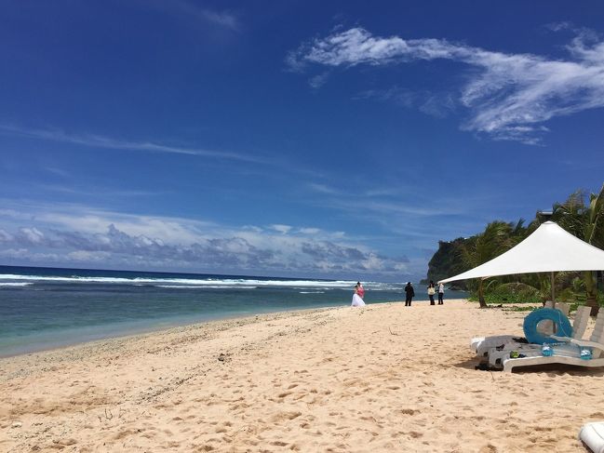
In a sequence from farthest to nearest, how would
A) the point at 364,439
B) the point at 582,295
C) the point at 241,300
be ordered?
the point at 241,300, the point at 582,295, the point at 364,439

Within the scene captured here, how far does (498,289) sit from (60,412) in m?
21.9

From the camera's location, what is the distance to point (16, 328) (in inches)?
670

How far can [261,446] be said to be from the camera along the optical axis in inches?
191

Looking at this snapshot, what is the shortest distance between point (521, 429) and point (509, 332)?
785 cm

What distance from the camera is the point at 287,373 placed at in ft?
25.9

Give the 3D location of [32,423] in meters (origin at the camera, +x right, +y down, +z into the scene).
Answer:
(-3.74, 2.74, 6.56)

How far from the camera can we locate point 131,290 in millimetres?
46733

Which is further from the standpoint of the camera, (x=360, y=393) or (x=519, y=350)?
(x=519, y=350)

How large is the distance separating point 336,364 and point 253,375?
1.48 m

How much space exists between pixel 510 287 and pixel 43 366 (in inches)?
789

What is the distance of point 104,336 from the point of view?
1610 cm

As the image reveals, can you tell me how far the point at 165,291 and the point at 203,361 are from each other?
1523 inches

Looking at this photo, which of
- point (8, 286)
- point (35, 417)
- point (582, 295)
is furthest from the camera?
point (8, 286)

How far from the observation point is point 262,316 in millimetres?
22063

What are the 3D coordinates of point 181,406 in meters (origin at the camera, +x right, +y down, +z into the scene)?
(-1.65, 2.47, 6.46)

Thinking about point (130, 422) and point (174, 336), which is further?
point (174, 336)

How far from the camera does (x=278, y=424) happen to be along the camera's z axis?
5.41m

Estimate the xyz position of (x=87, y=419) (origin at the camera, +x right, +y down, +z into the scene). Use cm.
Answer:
(-293, 264, 645)

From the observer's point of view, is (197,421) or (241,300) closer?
(197,421)

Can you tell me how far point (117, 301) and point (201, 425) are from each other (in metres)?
27.8

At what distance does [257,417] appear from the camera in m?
5.74

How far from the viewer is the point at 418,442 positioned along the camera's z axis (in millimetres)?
4565
